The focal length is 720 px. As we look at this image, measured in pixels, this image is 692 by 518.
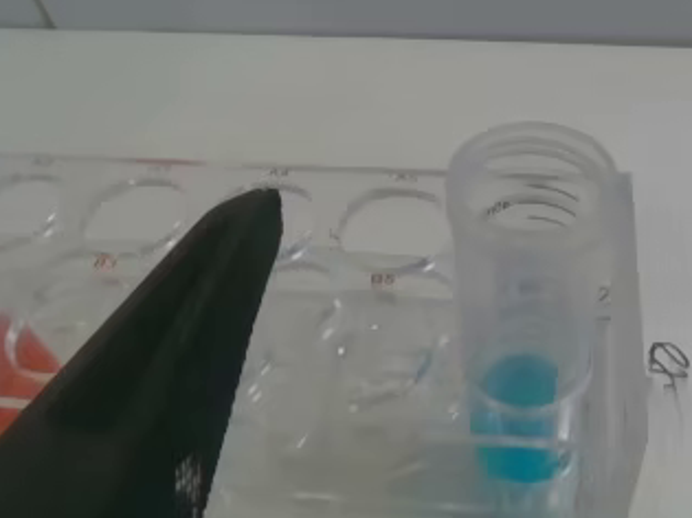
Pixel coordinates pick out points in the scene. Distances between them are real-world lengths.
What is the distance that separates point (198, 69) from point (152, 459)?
0.326 meters

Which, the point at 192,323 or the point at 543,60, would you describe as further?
the point at 543,60

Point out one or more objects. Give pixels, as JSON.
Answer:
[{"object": "slim clear blue-pigment test tube", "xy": [526, 301]}]

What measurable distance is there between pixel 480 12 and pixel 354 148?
0.103 meters

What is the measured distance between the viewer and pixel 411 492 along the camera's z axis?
0.214 m

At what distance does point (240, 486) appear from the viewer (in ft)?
0.742

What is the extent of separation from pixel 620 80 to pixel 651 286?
12.8 centimetres

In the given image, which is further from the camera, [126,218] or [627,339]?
[627,339]

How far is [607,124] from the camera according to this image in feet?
1.010

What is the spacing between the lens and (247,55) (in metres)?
0.383

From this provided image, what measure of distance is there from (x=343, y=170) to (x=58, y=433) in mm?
240

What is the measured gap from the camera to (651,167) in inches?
11.25

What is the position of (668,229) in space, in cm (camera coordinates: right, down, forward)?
(12.7, -1.2, 26.3)

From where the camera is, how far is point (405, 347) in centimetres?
24.1

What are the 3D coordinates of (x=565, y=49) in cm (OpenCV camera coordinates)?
(11.2, -10.7, 35.0)

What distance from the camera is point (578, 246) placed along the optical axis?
0.409ft

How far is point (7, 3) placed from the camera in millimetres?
417

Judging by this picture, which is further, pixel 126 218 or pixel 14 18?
pixel 14 18
